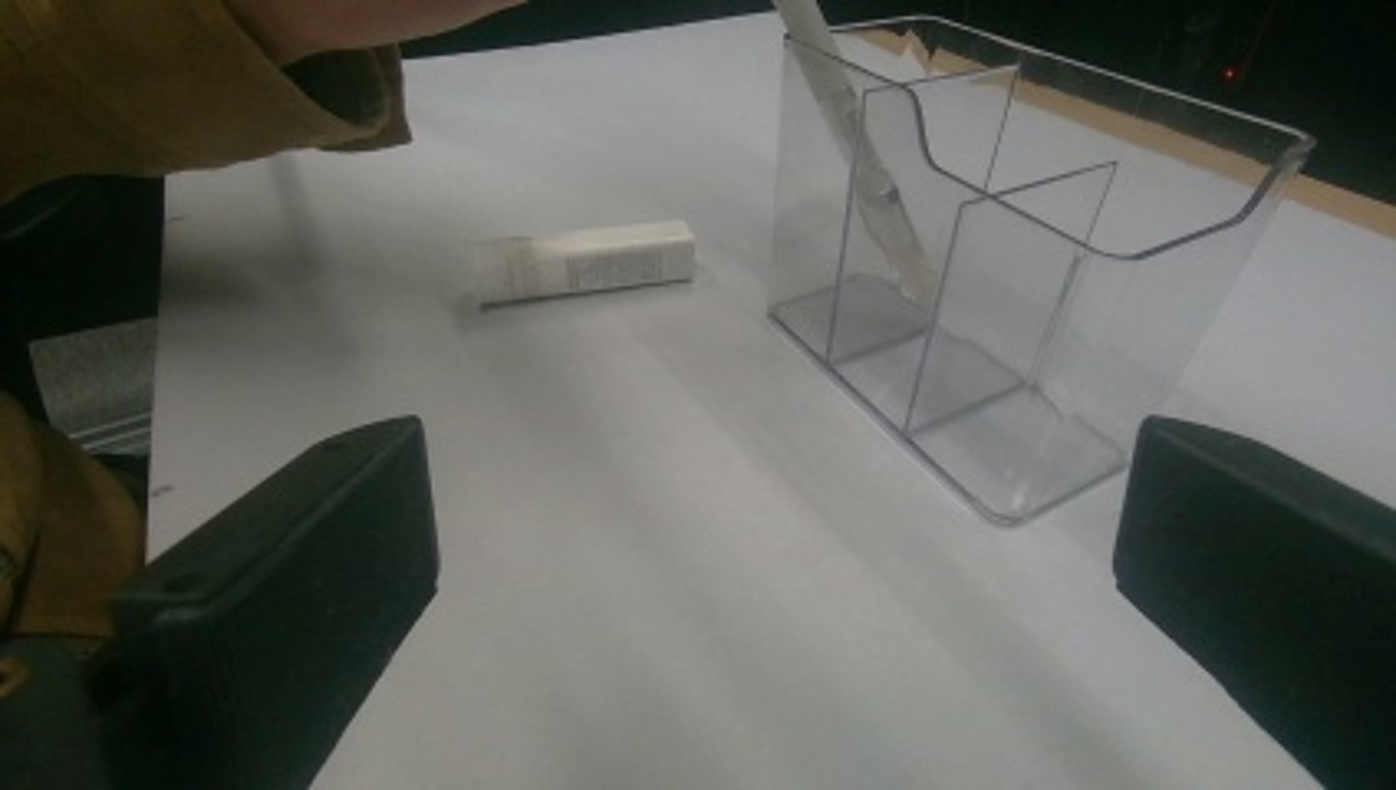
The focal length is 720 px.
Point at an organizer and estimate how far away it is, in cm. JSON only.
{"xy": [1058, 248], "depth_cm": 15.3}
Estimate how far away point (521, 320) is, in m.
0.276
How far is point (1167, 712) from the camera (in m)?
0.160
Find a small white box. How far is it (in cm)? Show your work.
Location: (584, 261)
Edges: (470, 276), (692, 248)
Span in the image = √((692 − 470)² + (276 − 248)²) = 224 px
Real span ≈ 8.7 cm
Distance = focal length × real span ÷ span in the image = 720 × 8.7 ÷ 224 = 28.0 cm
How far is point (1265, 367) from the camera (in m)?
0.259
